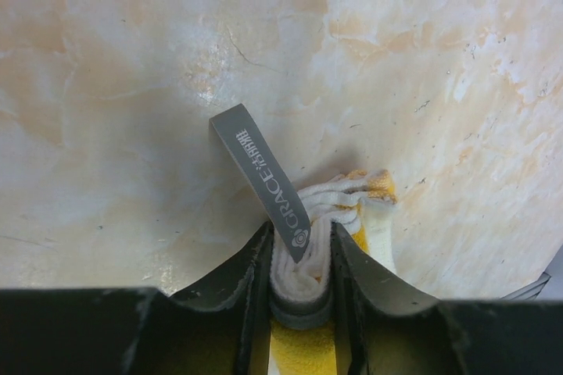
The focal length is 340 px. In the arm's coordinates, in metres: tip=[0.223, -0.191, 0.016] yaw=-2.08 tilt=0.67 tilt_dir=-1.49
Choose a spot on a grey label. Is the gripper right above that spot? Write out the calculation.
Grey label: pixel (262, 173)
Where the gripper would land: (289, 219)
Offset right in the picture ≈ -0.018 m
Offset up in the picture ≈ 0.034 m
Picture right, in the arm's axes = (cos(yaw), sin(yaw)) = (cos(-2.08), sin(-2.08)) = (-0.487, -0.873)
Picture up, in the arm's axes = (-sin(yaw), cos(yaw)) = (0.873, -0.487)
Move = offset right × picture right + offset up × picture up = -0.018 × (-0.487, -0.873) + 0.034 × (0.873, -0.487) = (0.038, -0.001) m
Goal = tip + move = (0.223, -0.191) + (0.038, -0.001) = (0.261, -0.192) m
Length of the move = √(0.038² + (-0.001)²) = 0.038 m
Lined up (within 0.02 m)? 0.038 ≥ 0.02, so no
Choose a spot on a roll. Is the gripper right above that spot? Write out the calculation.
Roll: pixel (310, 269)
Where the gripper would land: (289, 219)
Offset right in the picture ≈ -0.014 m, ignoring height (the point only appears right of the landing spot because of the viewpoint)
Offset up in the picture ≈ 0.005 m, ignoring height (the point only appears below the landing spot because of the viewpoint)
Picture right, in the arm's axes = (cos(yaw), sin(yaw)) = (cos(-2.08), sin(-2.08)) = (-0.487, -0.873)
Picture up, in the arm's axes = (-sin(yaw), cos(yaw)) = (0.873, -0.487)
Move = offset right × picture right + offset up × picture up = -0.014 × (-0.487, -0.873) + 0.005 × (0.873, -0.487) = (0.011, 0.010) m
Goal = tip + move = (0.223, -0.191) + (0.011, 0.010) = (0.234, -0.181) m
Length of the move = √(0.011² + 0.010²) = 0.015 m
Lined up (within 0.02 m)? 0.015 < 0.02, so yes
